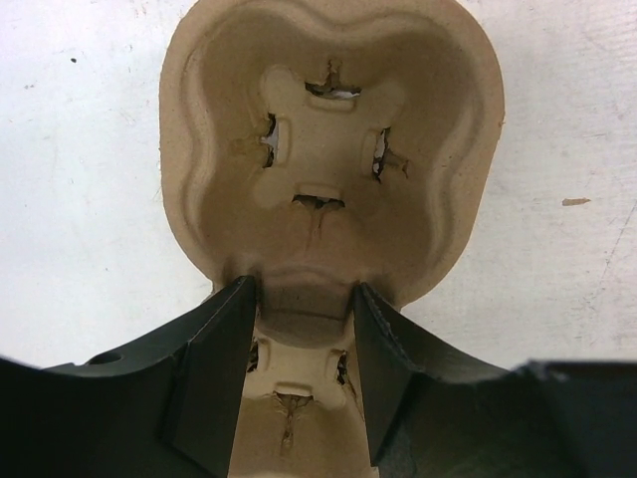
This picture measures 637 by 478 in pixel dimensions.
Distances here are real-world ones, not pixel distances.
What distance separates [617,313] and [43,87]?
315 mm

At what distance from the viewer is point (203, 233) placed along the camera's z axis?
0.455 feet

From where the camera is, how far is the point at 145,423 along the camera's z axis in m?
0.058

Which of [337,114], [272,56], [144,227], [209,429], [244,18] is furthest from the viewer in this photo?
[144,227]

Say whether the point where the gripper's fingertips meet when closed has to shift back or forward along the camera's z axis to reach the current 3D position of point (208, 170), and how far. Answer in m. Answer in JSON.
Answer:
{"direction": "back", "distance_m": 0.019}

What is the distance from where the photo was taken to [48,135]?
0.198 m

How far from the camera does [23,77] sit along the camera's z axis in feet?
0.621

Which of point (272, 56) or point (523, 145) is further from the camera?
point (523, 145)

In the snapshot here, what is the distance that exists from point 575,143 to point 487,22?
68 millimetres

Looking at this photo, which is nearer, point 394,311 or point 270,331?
point 394,311

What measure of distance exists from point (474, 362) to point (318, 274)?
0.239 ft

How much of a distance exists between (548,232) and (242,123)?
0.512ft

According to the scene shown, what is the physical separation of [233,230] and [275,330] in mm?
41

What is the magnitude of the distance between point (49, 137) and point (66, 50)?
44 millimetres

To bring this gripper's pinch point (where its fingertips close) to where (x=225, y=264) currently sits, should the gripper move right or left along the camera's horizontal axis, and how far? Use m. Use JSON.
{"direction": "left", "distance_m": 0.028}

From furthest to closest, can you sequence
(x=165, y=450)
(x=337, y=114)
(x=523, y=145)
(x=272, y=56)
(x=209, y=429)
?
(x=523, y=145) > (x=337, y=114) > (x=272, y=56) > (x=209, y=429) > (x=165, y=450)

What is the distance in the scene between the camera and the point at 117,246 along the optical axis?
0.217 metres

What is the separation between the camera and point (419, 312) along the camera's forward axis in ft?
0.702

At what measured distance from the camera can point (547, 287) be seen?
0.665ft

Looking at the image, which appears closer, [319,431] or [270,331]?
[270,331]

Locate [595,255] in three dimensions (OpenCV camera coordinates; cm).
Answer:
(14.0, 0.6, 19.5)

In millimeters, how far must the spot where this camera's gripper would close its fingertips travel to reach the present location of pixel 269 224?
31

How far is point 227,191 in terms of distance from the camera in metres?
0.146

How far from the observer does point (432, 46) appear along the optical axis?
4.47 inches

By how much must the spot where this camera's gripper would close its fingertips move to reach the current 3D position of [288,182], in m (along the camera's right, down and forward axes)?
(-0.007, -0.043, 0.020)

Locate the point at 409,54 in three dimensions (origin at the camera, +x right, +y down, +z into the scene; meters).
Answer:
(0.029, -0.058, 0.120)

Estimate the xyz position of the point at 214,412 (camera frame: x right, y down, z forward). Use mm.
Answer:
(-25, 41, 95)
